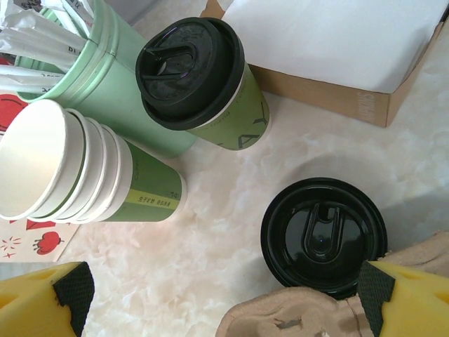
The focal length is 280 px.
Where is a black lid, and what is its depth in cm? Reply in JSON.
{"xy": [323, 227], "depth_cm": 21.8}
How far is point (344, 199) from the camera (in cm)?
20.7
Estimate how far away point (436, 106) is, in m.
0.219
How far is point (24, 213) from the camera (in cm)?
17.6
